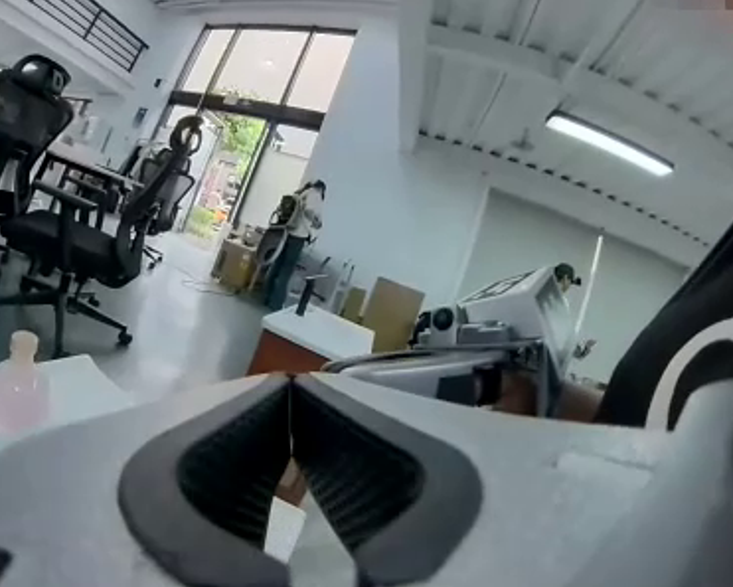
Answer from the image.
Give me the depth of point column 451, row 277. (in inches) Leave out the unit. 152.0
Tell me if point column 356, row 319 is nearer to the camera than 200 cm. No
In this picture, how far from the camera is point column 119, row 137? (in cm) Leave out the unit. 404.5
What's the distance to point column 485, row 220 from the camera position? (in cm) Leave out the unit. 384.3
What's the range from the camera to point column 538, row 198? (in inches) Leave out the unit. 144.9
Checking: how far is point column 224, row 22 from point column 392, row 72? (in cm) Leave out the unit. 375.2
